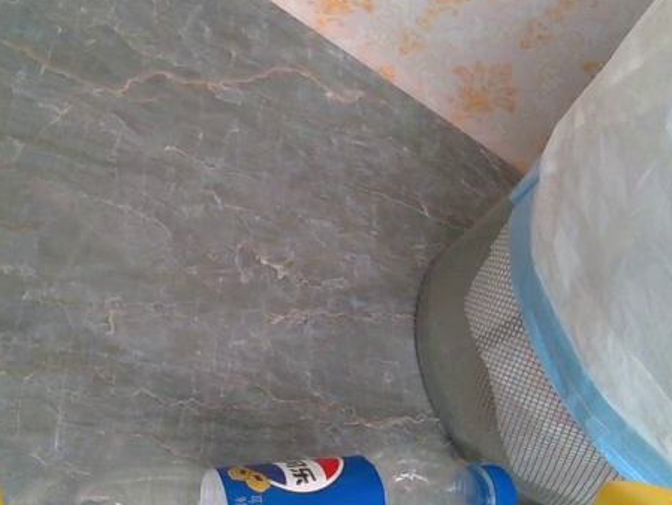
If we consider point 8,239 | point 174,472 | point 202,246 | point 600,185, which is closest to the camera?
point 600,185

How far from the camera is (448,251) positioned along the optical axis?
0.419 metres

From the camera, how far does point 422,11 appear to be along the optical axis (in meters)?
0.466

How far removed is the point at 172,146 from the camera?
0.383 m

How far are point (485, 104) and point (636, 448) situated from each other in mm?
320

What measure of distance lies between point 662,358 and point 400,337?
181mm

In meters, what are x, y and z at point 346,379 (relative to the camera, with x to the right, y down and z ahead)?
(0.006, 0.079, 0.362)

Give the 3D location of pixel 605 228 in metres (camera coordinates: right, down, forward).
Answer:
(0.108, -0.009, 0.246)

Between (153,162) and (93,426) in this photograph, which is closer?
(93,426)

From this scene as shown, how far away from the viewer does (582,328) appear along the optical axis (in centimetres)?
26.2

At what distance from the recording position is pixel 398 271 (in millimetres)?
418

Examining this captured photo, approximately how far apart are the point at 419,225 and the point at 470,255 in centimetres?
7.8

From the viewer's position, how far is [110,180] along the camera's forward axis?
35.2 cm

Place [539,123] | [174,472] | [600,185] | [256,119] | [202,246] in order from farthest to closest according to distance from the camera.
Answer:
1. [539,123]
2. [256,119]
3. [202,246]
4. [174,472]
5. [600,185]

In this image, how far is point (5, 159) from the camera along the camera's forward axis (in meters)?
0.329

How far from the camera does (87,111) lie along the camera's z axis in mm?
367

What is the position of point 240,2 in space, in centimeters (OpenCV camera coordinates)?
(-7.6, -19.7, 47.1)

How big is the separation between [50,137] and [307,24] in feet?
0.812

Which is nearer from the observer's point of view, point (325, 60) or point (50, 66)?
point (50, 66)

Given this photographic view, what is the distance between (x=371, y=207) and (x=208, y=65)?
6.16 inches

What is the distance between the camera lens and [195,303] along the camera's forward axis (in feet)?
1.118

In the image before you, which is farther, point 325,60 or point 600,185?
point 325,60

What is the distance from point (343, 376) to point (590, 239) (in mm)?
170
